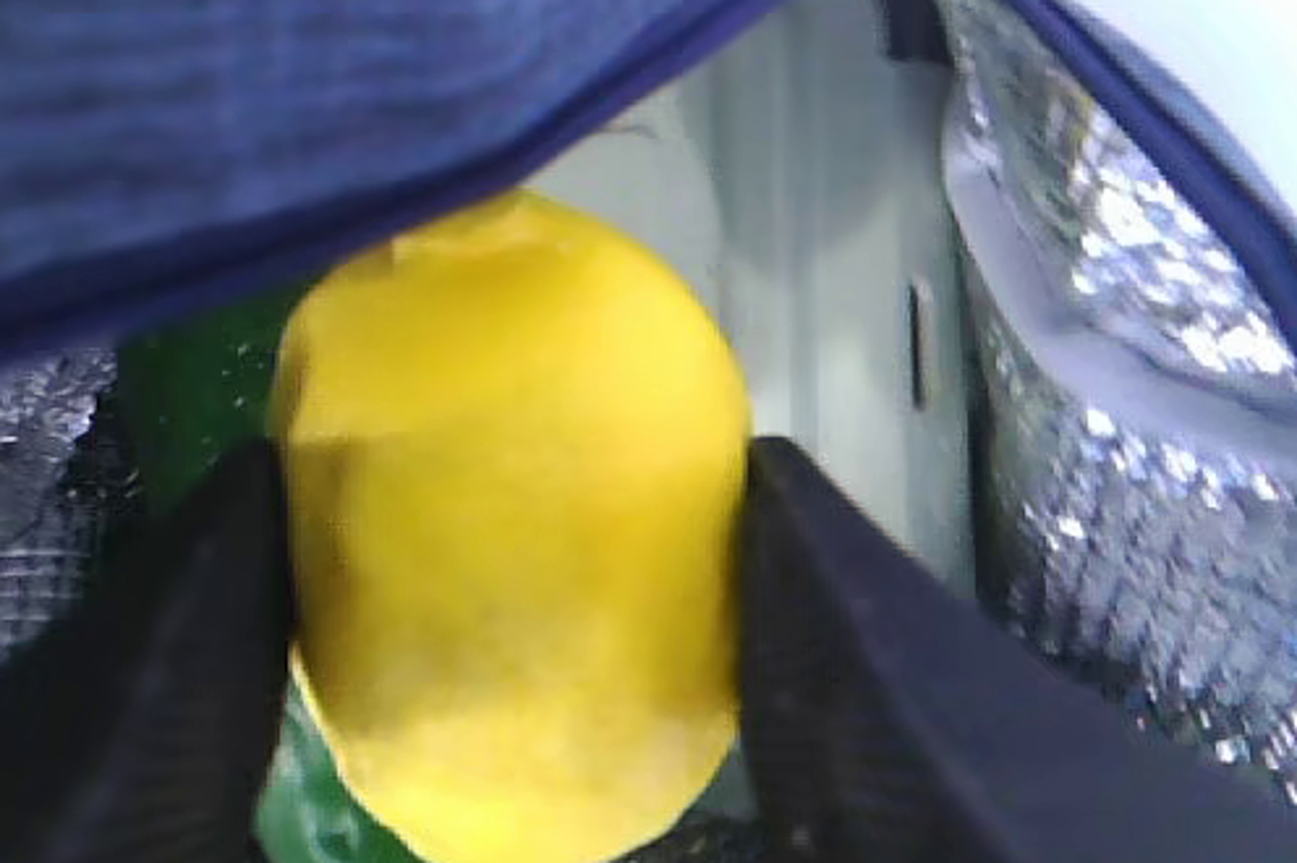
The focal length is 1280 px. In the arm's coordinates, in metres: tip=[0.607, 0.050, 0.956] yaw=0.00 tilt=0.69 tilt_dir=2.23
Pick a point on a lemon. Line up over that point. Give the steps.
Lemon: at (511, 529)
Spot straight below the gripper: (509, 527)
Offset right in the image ≈ 0.009 m
Offset up in the image ≈ 0.002 m
Image right, in the arm's axes = (cos(yaw), sin(yaw)) = (cos(0.00), sin(0.00)) = (1.000, 0.000)
Image up, in the arm's axes = (-sin(yaw), cos(yaw)) = (0.000, 1.000)
Move = offset right × image right + offset up × image up = 0.009 × (1.000, 0.000) + 0.002 × (0.000, 1.000) = (0.009, 0.002) m
Target = tip + move = (0.607, 0.050) + (0.009, 0.002) = (0.616, 0.052) m
Distance to move = √(0.009² + 0.002²) = 0.009 m
Lined up already (within 0.02 m)? 0.009 < 0.02, so yes
